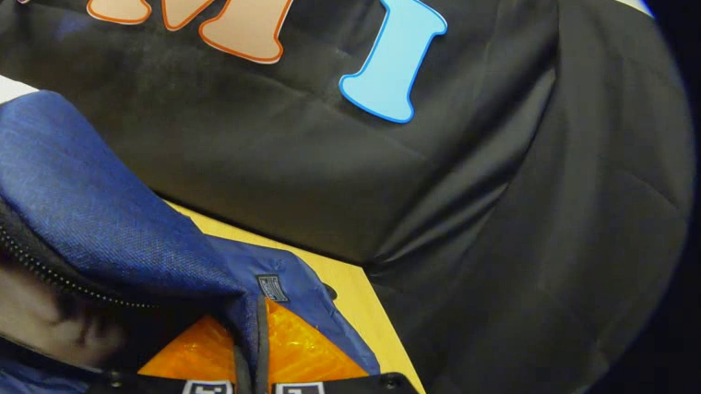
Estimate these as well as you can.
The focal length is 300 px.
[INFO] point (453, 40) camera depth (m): 0.534
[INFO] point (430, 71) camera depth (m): 0.542
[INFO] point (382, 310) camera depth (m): 0.534
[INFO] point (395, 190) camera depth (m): 0.630
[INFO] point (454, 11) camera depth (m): 0.511
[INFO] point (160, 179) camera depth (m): 0.459
